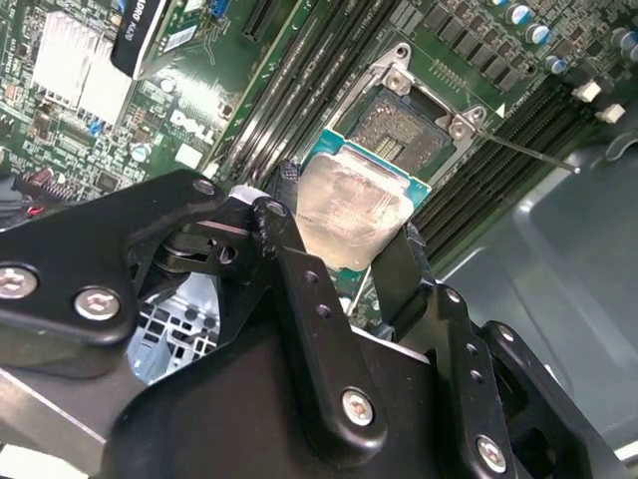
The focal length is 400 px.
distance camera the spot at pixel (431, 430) 7.4cm
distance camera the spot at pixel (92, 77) 20.1cm
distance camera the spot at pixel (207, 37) 19.9cm
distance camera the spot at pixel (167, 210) 8.9cm
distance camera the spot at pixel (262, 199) 11.7cm
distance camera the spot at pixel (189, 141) 23.0cm
